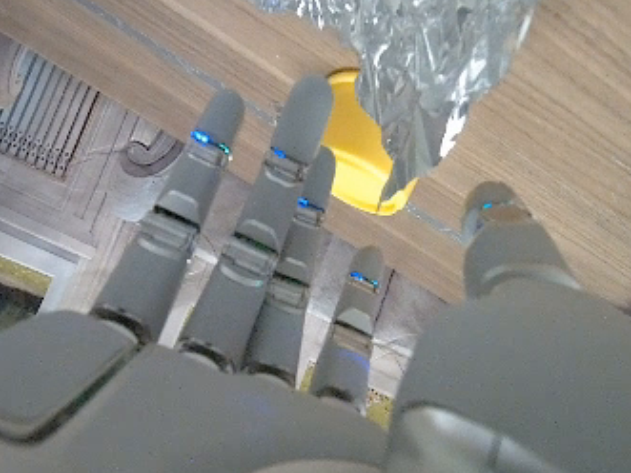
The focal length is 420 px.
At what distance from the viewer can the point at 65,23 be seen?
0.402 m

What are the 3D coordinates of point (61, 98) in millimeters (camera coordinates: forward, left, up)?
(583, 350, 174)

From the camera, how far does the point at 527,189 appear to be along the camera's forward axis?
275 mm

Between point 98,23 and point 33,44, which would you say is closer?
point 98,23

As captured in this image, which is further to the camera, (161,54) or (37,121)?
(37,121)

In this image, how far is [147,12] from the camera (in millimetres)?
308

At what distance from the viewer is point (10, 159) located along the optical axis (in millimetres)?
567

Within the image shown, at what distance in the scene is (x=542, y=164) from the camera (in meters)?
0.247

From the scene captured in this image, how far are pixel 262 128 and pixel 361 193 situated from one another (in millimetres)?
160

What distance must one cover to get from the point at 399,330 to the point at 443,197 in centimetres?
35.7

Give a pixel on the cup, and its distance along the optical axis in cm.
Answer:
[359, 163], 24.3 cm

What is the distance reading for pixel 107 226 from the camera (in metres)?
0.593

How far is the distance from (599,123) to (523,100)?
33mm

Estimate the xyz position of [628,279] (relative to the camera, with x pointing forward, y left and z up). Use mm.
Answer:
(318, -225, -30)

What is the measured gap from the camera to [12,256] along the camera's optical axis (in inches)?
22.18

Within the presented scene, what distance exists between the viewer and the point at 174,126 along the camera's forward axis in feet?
1.799

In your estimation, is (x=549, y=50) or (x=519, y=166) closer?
(x=549, y=50)

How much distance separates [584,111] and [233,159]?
419 millimetres
